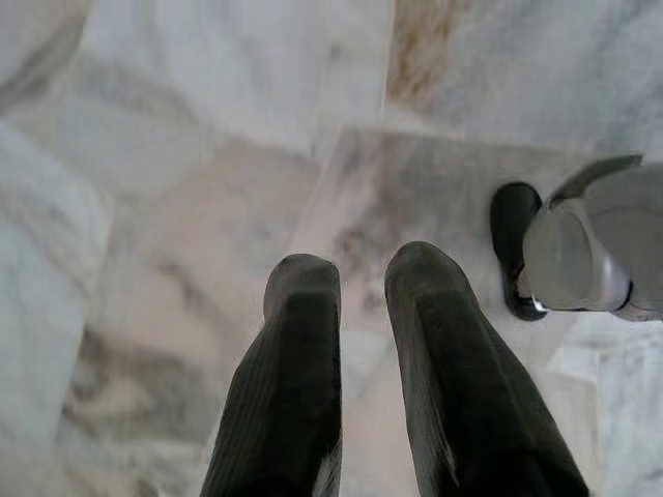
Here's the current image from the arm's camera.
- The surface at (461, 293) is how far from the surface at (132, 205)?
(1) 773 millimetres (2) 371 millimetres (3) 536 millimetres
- (1)
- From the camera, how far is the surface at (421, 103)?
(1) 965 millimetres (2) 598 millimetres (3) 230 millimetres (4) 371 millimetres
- (2)
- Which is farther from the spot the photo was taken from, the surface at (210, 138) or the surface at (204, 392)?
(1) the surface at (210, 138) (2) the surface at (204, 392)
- (2)
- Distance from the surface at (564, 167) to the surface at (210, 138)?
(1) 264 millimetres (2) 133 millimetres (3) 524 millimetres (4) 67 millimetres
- (3)
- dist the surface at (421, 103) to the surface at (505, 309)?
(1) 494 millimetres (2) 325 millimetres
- (2)
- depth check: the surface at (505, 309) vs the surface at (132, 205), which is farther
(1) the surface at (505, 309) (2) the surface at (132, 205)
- (2)
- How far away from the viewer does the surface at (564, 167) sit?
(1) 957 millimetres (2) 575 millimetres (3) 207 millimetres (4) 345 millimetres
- (2)
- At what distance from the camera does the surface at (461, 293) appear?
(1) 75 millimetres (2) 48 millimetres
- (1)
